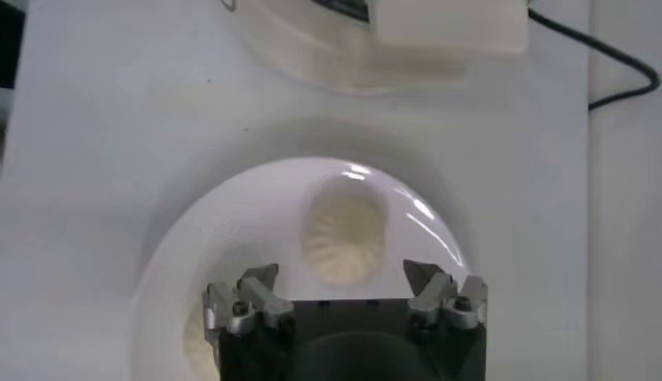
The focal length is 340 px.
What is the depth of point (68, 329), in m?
0.29
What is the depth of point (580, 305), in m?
0.38
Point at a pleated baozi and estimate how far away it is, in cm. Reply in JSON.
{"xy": [343, 237], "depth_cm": 29.7}
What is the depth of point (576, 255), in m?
0.38
